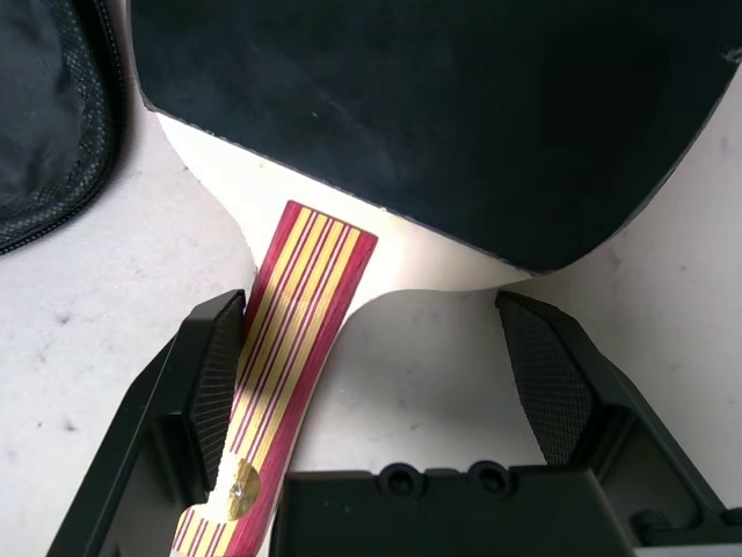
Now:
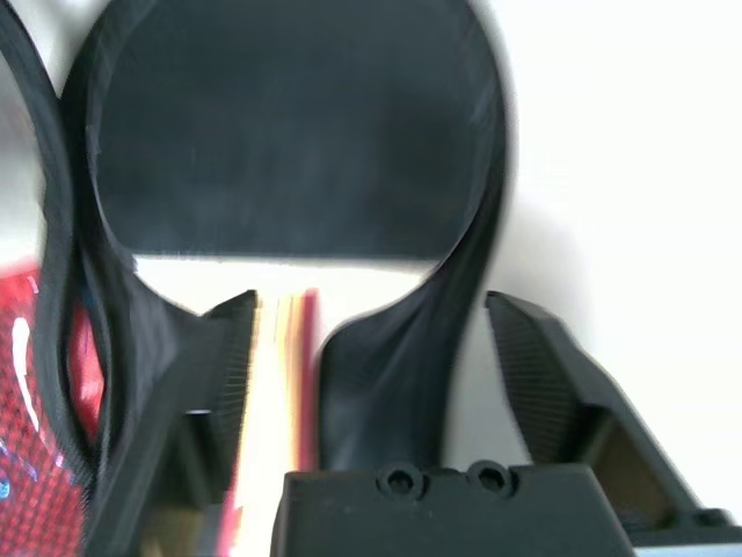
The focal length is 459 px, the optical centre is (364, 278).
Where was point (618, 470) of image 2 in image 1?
on the gripper
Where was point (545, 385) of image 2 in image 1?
on the gripper
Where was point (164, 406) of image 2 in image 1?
on the gripper
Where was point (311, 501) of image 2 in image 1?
on the gripper
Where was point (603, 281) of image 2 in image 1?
out of view
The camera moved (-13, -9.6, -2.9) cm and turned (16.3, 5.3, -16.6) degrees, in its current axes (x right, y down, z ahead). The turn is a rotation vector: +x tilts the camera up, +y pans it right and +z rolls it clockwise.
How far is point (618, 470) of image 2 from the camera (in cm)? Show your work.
Same point in image 1: it moves with the camera, so can't triangulate
Depth ≈ 8.4 cm
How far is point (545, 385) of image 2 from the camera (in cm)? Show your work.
Same point in image 1: it moves with the camera, so can't triangulate
Depth ≈ 10.2 cm
